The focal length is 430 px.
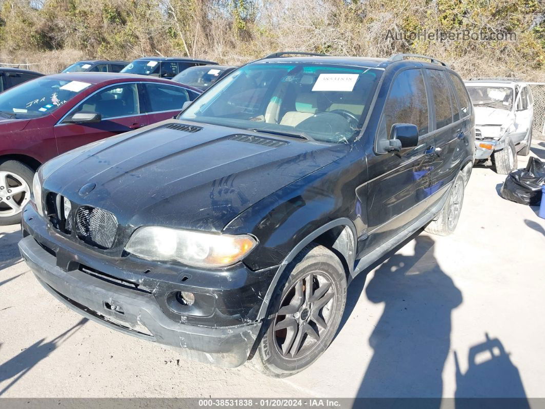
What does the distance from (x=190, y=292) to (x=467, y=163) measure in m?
4.27

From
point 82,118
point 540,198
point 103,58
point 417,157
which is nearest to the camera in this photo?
point 417,157

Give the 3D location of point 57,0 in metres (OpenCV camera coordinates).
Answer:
(-15.01, -14.24, 29.91)

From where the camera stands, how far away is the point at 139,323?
2184 mm

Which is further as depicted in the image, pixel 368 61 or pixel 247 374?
pixel 368 61

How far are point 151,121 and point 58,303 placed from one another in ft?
10.3

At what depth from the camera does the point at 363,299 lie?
3.65 m

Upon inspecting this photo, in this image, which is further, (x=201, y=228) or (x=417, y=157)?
(x=417, y=157)

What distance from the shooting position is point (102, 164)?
2.70 m

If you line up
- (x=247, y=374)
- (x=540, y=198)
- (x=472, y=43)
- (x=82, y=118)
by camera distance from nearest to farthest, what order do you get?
(x=247, y=374) < (x=82, y=118) < (x=540, y=198) < (x=472, y=43)

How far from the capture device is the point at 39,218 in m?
2.78

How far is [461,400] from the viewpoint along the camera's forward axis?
261cm

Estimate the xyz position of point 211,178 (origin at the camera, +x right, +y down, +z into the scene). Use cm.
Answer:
(-35, -15, 242)

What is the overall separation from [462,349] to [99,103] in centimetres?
477

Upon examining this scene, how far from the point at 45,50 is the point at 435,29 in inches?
1100

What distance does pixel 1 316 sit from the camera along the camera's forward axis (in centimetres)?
313

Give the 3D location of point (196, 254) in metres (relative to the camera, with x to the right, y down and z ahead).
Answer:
(-0.38, 0.25, 2.12)

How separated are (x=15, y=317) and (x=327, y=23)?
17483 millimetres

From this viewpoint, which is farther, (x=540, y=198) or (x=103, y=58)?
(x=103, y=58)

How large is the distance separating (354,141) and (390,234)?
3.24ft

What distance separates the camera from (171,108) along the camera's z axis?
6207mm

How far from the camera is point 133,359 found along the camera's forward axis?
278 centimetres

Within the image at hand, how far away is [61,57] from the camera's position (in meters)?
27.9
